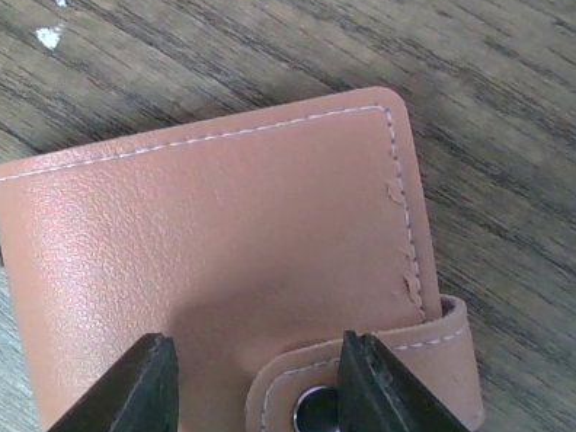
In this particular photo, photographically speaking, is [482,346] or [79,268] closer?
[79,268]

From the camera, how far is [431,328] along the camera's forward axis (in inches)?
3.90

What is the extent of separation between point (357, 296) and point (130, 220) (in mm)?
41

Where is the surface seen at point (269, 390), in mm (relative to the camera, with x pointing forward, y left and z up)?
(95, 3, -28)

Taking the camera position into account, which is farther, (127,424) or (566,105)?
(566,105)

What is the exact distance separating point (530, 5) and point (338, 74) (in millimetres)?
39

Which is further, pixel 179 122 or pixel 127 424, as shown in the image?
pixel 179 122

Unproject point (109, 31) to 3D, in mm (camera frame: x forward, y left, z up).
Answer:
(110, 36, 38)

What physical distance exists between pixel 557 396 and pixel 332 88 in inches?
2.99

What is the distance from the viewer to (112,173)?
9.5 centimetres

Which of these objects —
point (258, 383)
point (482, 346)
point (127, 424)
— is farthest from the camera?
point (482, 346)

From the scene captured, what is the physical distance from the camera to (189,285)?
0.10 metres

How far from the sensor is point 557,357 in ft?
0.39

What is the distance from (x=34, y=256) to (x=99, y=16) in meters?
0.05

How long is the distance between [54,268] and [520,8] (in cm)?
9.9

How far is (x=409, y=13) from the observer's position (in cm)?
10.9

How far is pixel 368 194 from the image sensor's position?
3.82 inches

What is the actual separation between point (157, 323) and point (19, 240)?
2.9 cm

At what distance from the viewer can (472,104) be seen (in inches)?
4.39

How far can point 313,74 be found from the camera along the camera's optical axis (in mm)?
111

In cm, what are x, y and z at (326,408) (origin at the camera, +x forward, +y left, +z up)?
(9.7, -0.6, -3.1)

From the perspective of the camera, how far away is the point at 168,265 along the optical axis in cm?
9.6

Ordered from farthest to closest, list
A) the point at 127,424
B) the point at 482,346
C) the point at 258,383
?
the point at 482,346 → the point at 258,383 → the point at 127,424
